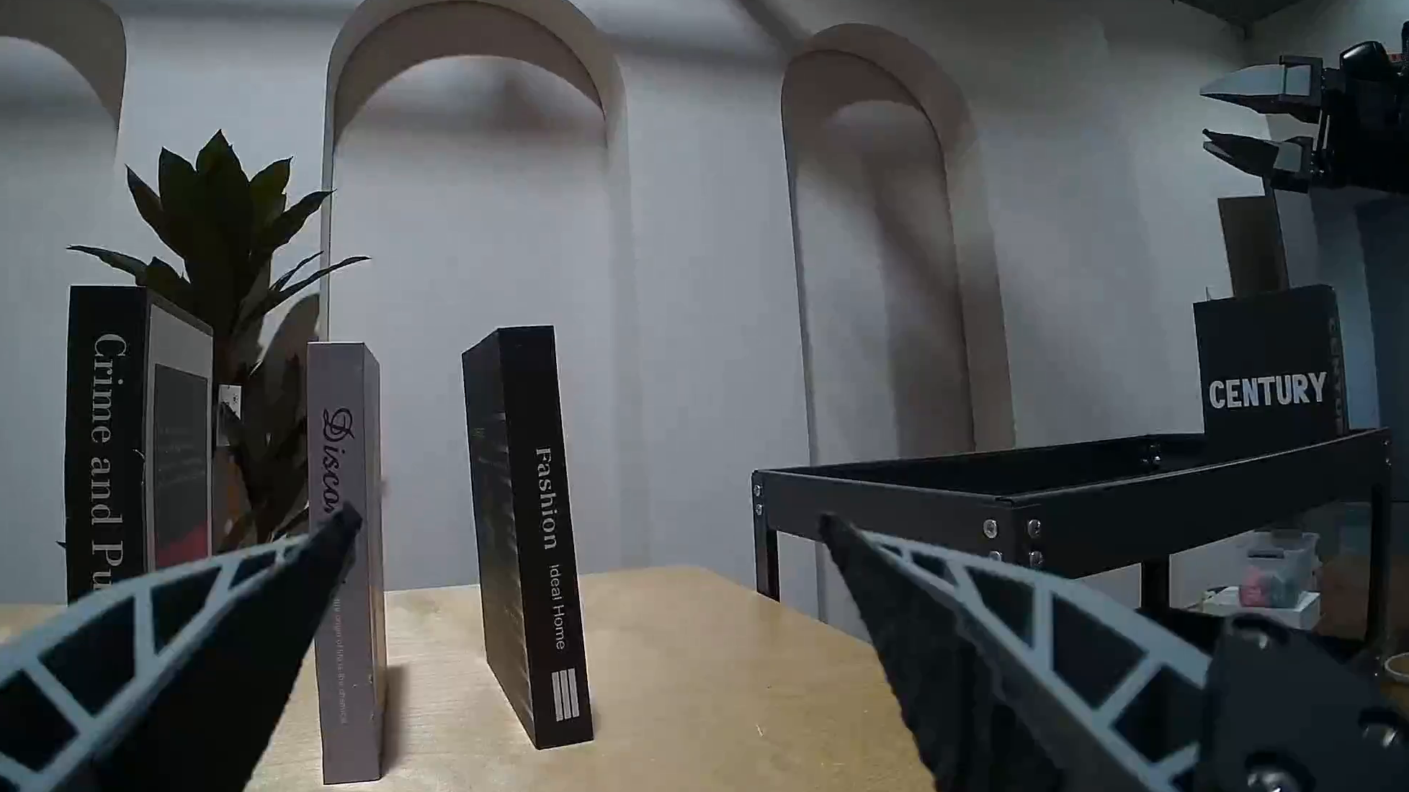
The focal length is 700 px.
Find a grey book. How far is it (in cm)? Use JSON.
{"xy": [341, 370], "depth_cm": 37.5}
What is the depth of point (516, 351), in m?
0.417
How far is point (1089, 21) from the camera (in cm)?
257.5
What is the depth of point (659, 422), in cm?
183.0
